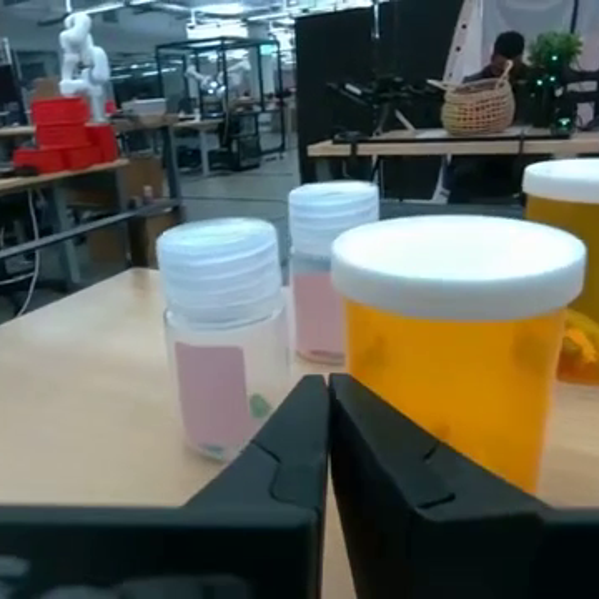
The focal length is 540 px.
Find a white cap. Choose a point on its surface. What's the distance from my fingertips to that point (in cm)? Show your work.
Where the fingertips would meet: at (324, 394), depth ≈ 10.9 cm
White cap: at (426, 267), depth ≈ 9.8 cm
Forward = object depth − fingertip depth = 9.8 − 10.9 = -1.1 cm
Right of the fingertips ≈ 1.8 cm
Down from the fingertips ≈ -2.5 cm
Total distance = √(forward² + right² + down²) = √((-1.1)² + 1.8² + (-2.5)²) = 3.3 cm
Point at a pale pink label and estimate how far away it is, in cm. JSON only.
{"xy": [320, 305], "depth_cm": 18.9}
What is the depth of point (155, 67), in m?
5.39
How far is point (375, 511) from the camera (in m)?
0.07
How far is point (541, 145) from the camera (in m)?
2.16
